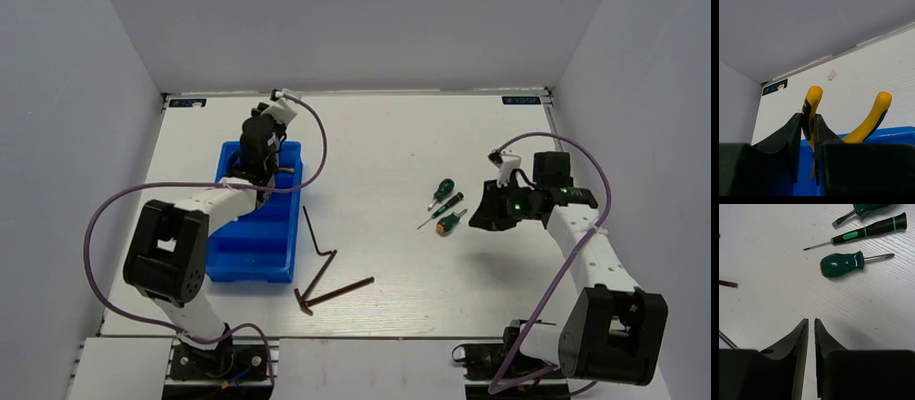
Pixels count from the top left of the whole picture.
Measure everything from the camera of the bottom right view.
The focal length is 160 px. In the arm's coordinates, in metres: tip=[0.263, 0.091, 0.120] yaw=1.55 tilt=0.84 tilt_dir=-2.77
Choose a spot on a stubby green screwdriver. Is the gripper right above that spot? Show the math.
Stubby green screwdriver: at (842, 265)
Where the gripper would land: (841, 307)
Error right in the image ≈ 0.007 m
Error up in the image ≈ 0.060 m
Image right, in the arm's axes = (cos(yaw), sin(yaw)) = (cos(1.55), sin(1.55)) = (0.021, 1.000)
Image up, in the arm's axes = (-sin(yaw), cos(yaw)) = (-1.000, 0.021)
Move = error right · image right + error up · image up = 0.007 · (0.021, 1.000) + 0.060 · (-1.000, 0.021) = (-0.060, 0.008) m
New position = tip + move = (0.263, 0.091) + (-0.060, 0.008) = (0.203, 0.099) m
Length of the move = √((-0.060)² + 0.008²) = 0.061 m
Lined up (within 0.02 m)? 0.061 ≥ 0.02, so no
